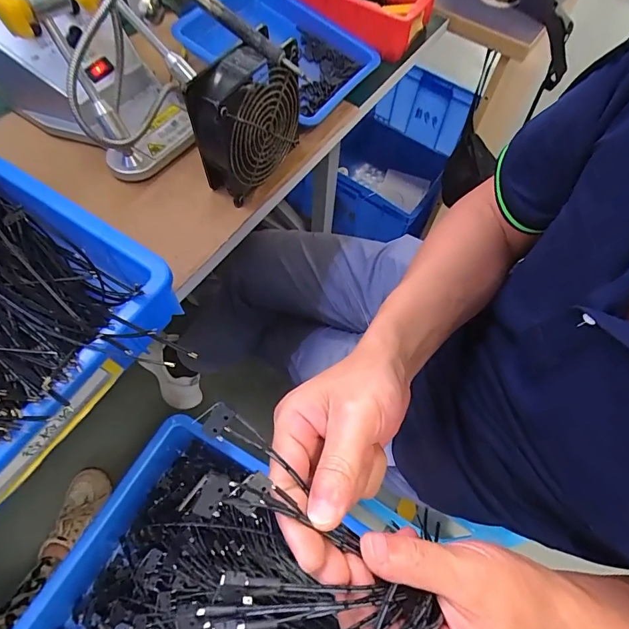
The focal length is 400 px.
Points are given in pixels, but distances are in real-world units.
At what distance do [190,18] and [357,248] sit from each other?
0.348 metres

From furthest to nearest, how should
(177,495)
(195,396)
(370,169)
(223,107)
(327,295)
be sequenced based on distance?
(370,169) → (195,396) → (327,295) → (177,495) → (223,107)

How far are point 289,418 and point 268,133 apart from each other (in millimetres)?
298

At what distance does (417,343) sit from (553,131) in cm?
17.8

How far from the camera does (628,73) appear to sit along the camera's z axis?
0.777 feet

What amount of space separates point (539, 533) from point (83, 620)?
0.465 meters

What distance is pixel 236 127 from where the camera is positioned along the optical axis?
0.358 metres

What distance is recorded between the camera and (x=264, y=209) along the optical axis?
44.4 centimetres

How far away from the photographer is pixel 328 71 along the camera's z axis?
1.771 ft

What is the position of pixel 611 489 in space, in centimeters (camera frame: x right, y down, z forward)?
(18.4, 10.8, 24.1)

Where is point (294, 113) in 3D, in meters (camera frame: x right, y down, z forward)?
(-0.020, -0.208, 0.417)

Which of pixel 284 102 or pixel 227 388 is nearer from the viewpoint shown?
pixel 284 102

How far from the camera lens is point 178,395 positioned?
38.47 inches

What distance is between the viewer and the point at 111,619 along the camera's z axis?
1.288 ft

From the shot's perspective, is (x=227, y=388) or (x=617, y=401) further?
(x=227, y=388)

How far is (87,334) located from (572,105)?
376 millimetres

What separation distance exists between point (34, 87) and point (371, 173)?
992mm

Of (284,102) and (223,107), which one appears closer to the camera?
(223,107)

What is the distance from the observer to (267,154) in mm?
422

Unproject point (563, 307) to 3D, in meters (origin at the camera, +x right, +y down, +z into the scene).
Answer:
(0.166, -0.005, 0.263)

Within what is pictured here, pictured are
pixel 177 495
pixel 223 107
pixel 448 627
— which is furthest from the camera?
pixel 177 495

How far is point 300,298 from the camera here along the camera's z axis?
67.1 centimetres

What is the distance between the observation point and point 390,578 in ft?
0.678
